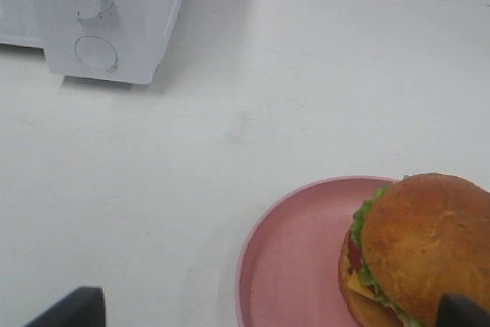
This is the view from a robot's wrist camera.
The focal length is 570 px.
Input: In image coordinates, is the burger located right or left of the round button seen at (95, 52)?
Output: Right
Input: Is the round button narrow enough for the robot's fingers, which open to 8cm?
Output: Yes
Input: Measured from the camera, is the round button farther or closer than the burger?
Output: Farther
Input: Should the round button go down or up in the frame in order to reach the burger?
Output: Down
